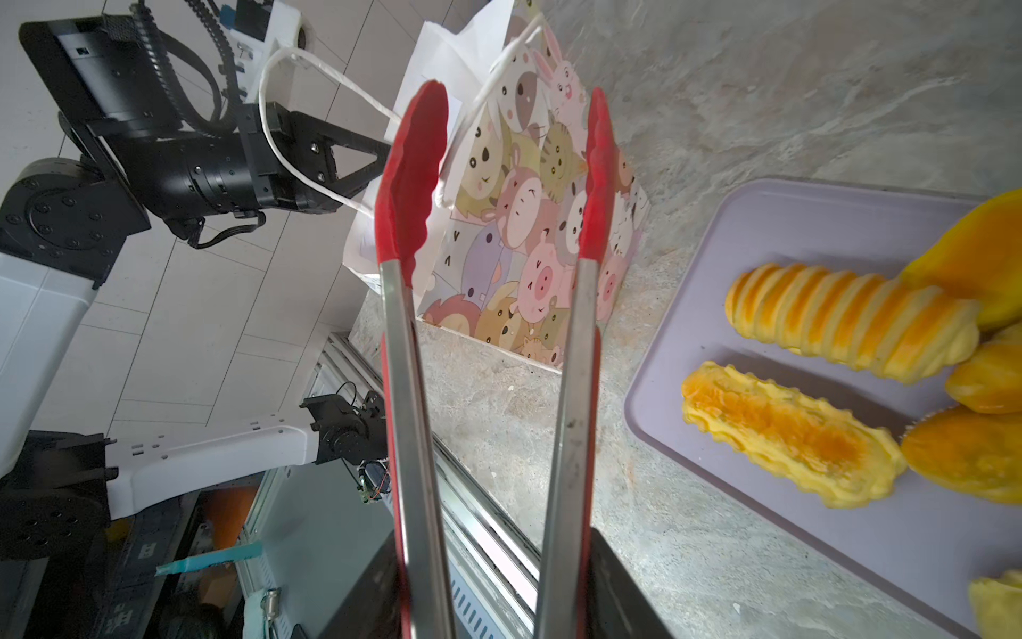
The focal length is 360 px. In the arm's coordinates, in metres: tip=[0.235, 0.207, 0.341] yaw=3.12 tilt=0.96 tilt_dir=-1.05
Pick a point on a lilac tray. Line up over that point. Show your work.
Lilac tray: at (899, 526)
Where the gripper would land: (688, 488)
Offset right in the image ~ 0.137 m
Offset up in the image ~ -0.020 m
Image right, in the arm's axes = (cos(yaw), sin(yaw)) = (cos(3.12), sin(3.12)) = (-1.000, 0.022)
Image up, in the arm's axes = (-sin(yaw), cos(yaw)) = (-0.022, -1.000)
Move = offset right * image right + offset up * image up = 0.137 * (-1.000, 0.022) + (-0.020) * (-0.022, -1.000) = (-0.137, 0.023) m
New position = tip + move = (0.235, 0.207) + (-0.137, 0.023) = (0.098, 0.230) m
Length of the move = sqrt((-0.137)**2 + 0.023**2) = 0.139 m
Lined up before the move (within 0.02 m)? 0.139 >= 0.02, so no
